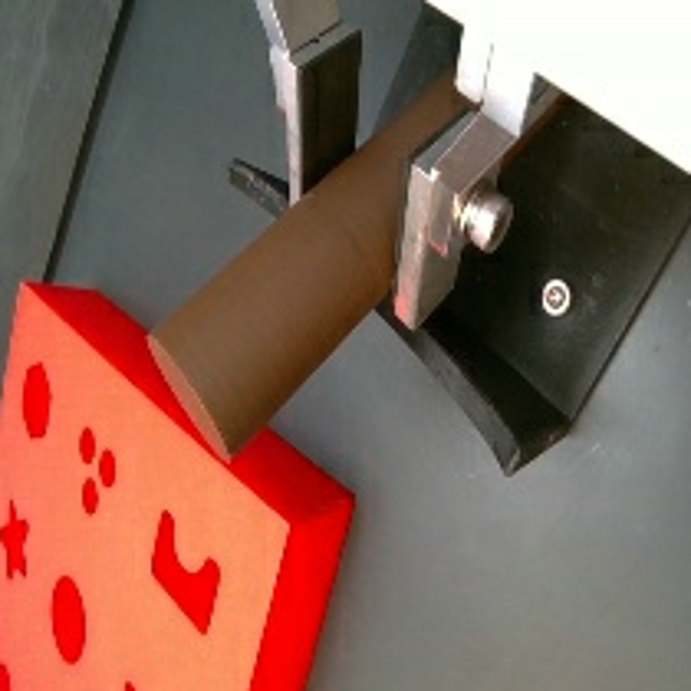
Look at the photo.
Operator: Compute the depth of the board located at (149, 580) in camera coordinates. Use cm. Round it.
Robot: About 24cm
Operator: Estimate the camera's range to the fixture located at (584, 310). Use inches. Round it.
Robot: About 7in
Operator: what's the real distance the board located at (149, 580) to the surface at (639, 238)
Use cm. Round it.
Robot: About 23cm
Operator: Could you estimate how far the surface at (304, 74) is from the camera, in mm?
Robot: About 138mm
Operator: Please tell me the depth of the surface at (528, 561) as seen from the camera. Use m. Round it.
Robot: About 0.20m
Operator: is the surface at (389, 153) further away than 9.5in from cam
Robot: No
